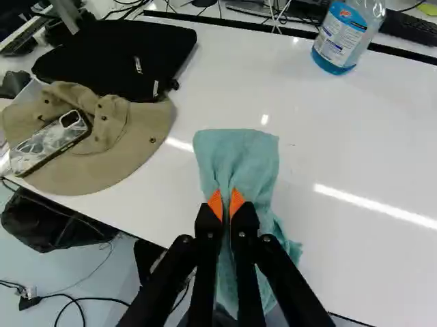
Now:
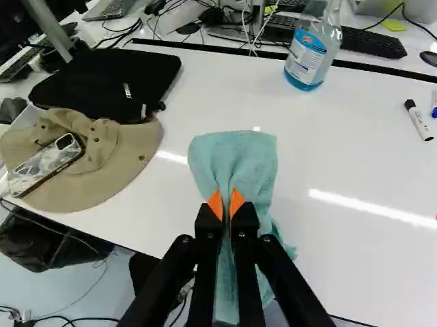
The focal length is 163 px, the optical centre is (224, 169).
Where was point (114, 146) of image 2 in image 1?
[123, 125]
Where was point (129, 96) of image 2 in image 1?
[140, 71]
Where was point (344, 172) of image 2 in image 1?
[377, 168]
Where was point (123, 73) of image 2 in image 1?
[134, 47]
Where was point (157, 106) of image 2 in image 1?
[170, 84]
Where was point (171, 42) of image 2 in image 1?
[186, 15]
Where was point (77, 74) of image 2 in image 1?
[84, 46]
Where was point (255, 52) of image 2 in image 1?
[279, 28]
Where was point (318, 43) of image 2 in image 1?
[358, 19]
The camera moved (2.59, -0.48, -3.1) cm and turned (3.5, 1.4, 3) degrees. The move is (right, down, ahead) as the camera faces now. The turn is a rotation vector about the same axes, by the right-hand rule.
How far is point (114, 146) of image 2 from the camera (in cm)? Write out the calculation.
Same point in image 1: (123, 125)
Lens distortion: small
With the camera's turn undone = (123, 125) rotated by (-3.5, -1.4, -3) degrees = (117, 140)
Shift in y = 140 - 146 = -6 px, too small to triangulate
Depth ≈ 35.7 cm
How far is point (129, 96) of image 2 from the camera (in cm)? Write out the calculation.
Same point in image 1: (140, 71)
Lens distortion: small
With the camera's turn undone = (140, 71) rotated by (-3.5, -1.4, -3) degrees = (133, 87)
Shift in y = 87 - 96 = -9 px, too small to triangulate
Depth ≈ 38.0 cm
